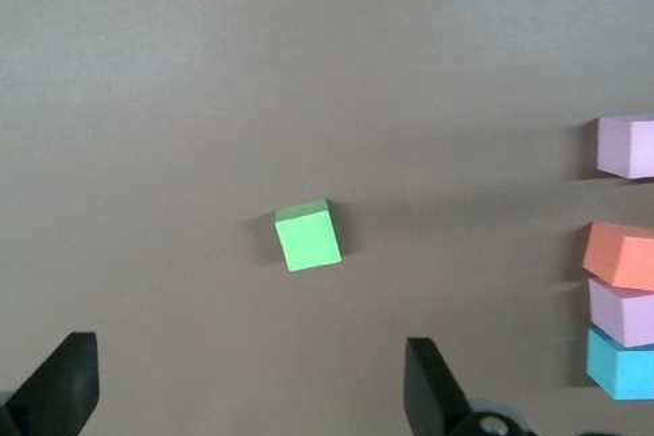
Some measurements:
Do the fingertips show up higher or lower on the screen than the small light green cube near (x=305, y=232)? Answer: lower
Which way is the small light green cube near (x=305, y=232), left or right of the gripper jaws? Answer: right
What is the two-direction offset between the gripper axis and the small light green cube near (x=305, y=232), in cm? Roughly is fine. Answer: 3 to the right, then 4 down
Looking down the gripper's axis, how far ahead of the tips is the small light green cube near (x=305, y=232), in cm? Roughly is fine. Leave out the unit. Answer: 41
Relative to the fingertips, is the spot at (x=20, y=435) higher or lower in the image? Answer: lower
